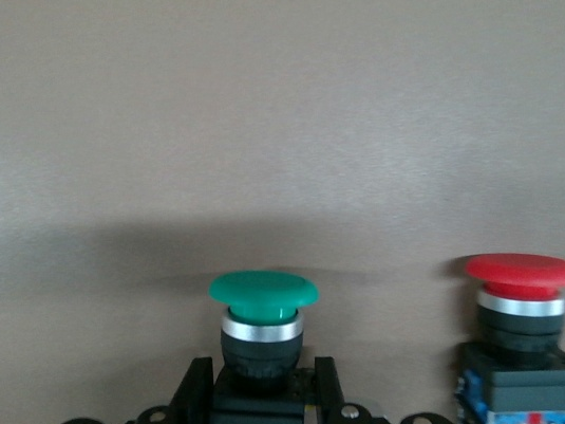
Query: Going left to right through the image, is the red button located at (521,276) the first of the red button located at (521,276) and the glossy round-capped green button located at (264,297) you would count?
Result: no
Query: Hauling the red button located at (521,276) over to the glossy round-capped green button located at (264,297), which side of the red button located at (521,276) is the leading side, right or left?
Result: left
